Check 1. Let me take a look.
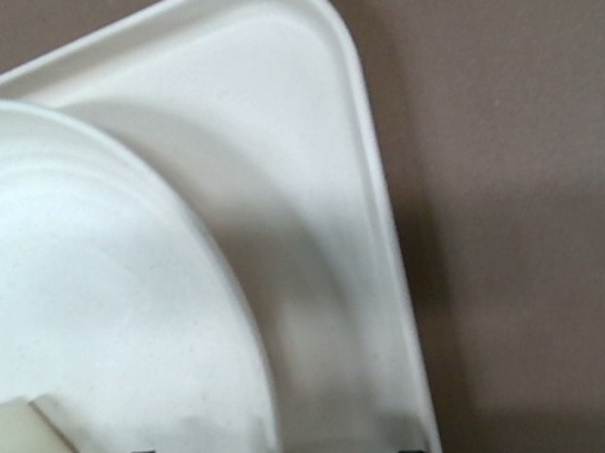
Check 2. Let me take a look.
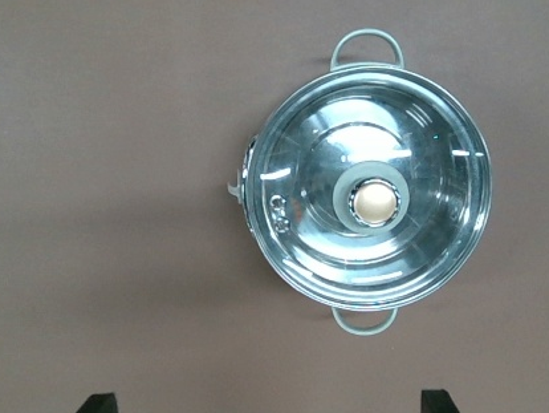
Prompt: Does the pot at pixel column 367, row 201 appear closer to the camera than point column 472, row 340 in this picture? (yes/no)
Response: yes

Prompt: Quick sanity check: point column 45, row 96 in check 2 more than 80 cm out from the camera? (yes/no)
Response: no

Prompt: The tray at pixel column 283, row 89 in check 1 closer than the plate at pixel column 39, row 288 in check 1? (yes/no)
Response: yes

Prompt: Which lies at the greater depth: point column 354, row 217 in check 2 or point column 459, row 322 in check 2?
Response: point column 459, row 322 in check 2

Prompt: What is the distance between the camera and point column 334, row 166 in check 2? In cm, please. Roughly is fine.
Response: 58 cm

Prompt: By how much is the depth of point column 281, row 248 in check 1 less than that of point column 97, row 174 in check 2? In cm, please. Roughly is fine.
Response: 47 cm

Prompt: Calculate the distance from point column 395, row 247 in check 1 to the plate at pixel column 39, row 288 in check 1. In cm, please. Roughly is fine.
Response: 12 cm

